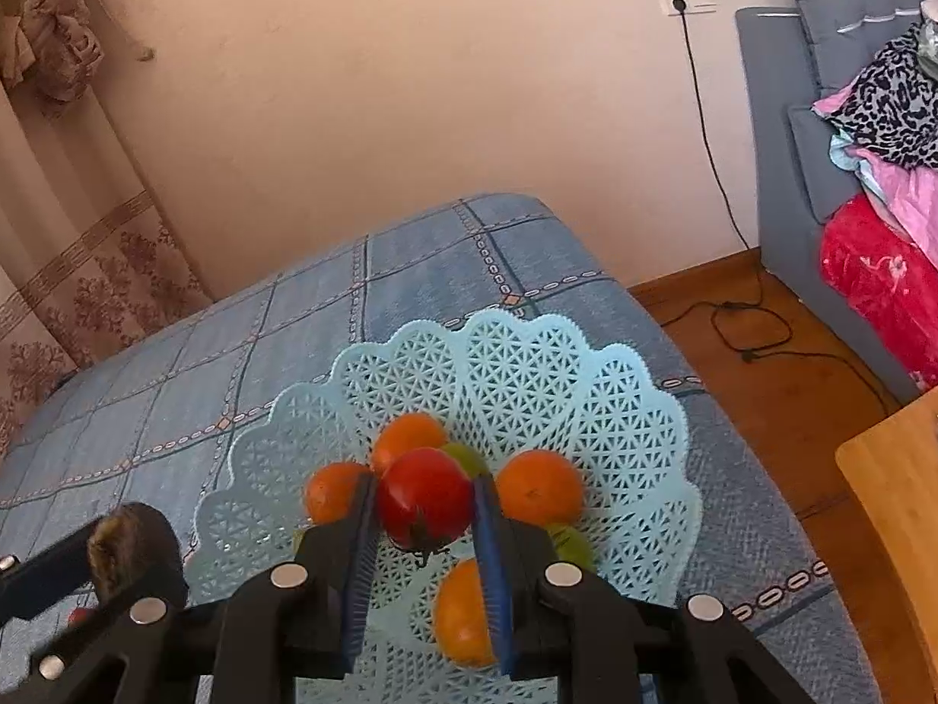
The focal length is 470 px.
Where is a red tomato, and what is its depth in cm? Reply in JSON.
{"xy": [424, 495], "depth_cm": 11.0}
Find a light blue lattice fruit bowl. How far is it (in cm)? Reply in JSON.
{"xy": [509, 385], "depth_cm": 24.2}
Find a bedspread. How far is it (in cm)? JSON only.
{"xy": [141, 426], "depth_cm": 41.2}
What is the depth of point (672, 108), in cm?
98.4
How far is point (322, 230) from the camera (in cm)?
117.5
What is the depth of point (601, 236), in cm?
122.2
